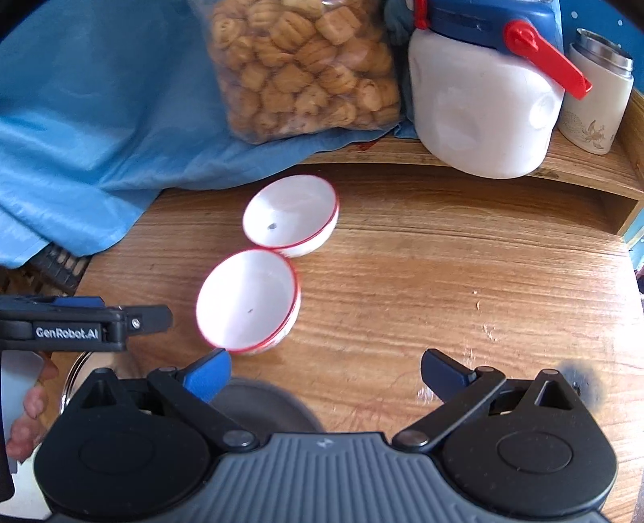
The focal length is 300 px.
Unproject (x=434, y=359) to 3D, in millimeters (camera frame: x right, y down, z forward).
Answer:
(44, 33, 113)

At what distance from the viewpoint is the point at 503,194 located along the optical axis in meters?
0.252

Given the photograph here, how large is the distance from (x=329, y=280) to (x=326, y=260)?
20 millimetres

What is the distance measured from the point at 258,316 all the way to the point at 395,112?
0.202 meters

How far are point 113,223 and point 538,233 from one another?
52.5 centimetres

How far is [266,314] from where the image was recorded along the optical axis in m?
0.237

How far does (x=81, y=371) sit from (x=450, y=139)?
1.328 ft

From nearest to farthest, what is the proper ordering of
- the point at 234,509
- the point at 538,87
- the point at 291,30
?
the point at 234,509 → the point at 538,87 → the point at 291,30

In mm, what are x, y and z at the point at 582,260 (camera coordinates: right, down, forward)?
(234, -17, 199)

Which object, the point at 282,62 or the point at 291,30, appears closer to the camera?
the point at 291,30

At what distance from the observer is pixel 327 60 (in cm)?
16.8

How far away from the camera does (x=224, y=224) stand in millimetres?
316

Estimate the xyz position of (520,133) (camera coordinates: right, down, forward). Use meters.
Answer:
(0.118, -0.088, 0.138)

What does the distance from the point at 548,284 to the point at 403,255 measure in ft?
0.434

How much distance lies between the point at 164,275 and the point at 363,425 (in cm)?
26.1

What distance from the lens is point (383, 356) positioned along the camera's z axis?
20.9cm

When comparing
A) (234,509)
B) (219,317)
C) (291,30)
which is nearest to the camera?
(234,509)

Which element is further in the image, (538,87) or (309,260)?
(309,260)

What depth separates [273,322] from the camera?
0.757 ft

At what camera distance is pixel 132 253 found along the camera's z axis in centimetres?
33.7

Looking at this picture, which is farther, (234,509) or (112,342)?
(112,342)

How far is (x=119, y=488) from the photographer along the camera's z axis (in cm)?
3.3

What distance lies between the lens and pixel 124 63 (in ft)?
0.656
